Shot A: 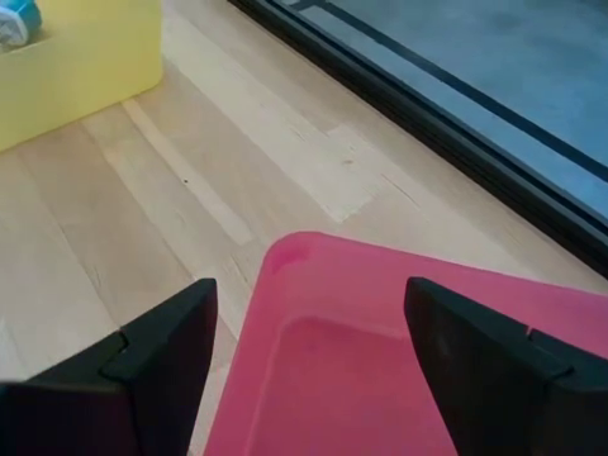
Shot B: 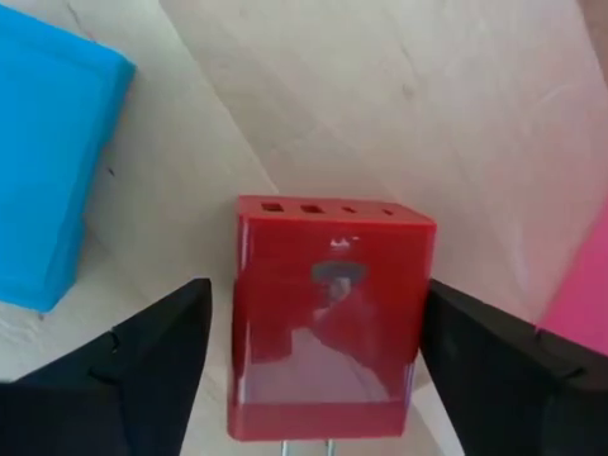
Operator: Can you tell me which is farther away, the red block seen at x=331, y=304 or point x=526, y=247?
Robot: Point x=526, y=247
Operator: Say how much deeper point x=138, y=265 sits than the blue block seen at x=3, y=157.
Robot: About 27mm
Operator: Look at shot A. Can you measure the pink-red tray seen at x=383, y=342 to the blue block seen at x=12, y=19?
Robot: About 388mm
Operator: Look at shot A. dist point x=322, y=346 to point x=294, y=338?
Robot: About 15mm
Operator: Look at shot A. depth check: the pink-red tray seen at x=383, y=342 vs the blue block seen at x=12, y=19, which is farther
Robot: The blue block
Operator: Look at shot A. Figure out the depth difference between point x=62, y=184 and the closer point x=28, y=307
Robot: About 49mm
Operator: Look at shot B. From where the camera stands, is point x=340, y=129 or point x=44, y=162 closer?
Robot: Point x=44, y=162
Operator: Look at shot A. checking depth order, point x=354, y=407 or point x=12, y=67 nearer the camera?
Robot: Point x=354, y=407
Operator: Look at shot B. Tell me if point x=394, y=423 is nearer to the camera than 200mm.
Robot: Yes
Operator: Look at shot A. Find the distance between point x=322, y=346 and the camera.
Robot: About 219mm
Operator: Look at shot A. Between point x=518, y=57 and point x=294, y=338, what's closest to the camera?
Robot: Point x=294, y=338
